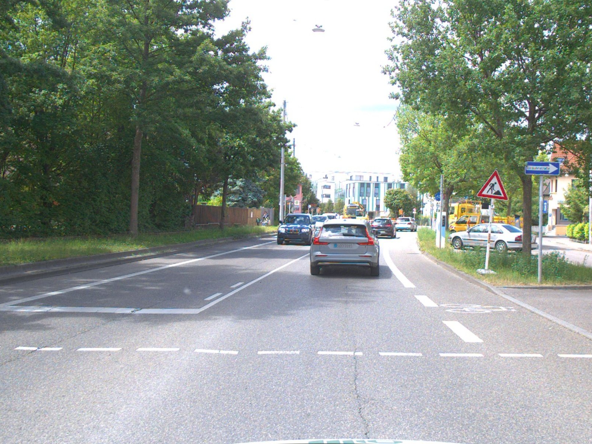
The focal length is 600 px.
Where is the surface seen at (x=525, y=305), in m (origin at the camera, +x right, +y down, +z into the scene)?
(4.15, 1.44, 10.64)

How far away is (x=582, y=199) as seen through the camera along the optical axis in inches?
2008

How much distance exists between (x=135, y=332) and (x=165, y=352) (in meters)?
1.40

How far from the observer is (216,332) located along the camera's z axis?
8.05 meters

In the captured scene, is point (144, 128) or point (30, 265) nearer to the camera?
point (30, 265)

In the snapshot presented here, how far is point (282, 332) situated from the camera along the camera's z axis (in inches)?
324

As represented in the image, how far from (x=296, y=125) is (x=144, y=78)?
15.6 m

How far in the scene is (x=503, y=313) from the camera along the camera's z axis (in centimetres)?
974

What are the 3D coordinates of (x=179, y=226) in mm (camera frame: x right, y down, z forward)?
(-7299, 289, 37983)

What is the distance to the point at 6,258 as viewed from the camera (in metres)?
14.7

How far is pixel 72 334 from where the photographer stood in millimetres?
7914

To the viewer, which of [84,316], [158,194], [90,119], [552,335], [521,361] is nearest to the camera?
[521,361]

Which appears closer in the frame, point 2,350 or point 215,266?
point 2,350

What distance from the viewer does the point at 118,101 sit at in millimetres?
25607

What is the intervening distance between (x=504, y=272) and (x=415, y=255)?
9.42m

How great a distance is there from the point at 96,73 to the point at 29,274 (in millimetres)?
9085

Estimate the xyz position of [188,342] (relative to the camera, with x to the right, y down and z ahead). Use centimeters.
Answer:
(-133, 141, 743)

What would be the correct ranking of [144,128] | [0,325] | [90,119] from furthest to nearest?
[90,119], [144,128], [0,325]

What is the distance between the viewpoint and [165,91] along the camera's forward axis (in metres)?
22.7

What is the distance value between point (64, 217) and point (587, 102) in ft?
69.6

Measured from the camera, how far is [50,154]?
25.2 meters

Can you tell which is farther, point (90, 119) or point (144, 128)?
point (90, 119)

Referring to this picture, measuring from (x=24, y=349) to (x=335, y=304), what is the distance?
208 inches
